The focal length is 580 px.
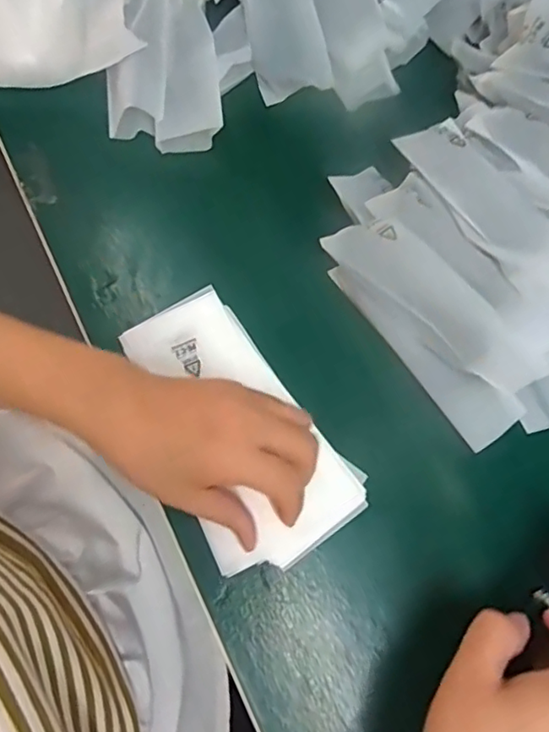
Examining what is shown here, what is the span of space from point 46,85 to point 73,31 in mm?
48

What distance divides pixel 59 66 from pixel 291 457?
0.357 metres

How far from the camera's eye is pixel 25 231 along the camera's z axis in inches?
49.58

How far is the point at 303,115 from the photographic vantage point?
46.0 cm

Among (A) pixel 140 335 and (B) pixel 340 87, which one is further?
(B) pixel 340 87

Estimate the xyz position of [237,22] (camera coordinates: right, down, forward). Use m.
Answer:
(-0.030, -0.284, 0.455)

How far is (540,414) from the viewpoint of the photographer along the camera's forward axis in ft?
1.281

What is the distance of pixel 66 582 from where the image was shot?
0.354 m

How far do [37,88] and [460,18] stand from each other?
0.355 m

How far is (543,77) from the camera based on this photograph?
1.267 feet

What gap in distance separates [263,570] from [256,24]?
41.4cm

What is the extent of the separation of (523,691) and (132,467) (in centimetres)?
21.8

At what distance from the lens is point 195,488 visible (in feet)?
1.063

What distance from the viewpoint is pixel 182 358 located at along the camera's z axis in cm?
39.3

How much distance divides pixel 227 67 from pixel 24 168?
178 millimetres

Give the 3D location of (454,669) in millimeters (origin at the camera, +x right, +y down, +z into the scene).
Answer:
(89, 148, 296)

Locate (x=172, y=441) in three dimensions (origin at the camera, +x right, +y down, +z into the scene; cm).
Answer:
(-5.4, 3.9, 30.9)

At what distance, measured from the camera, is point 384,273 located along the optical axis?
14.83 inches

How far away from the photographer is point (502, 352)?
14.23 inches
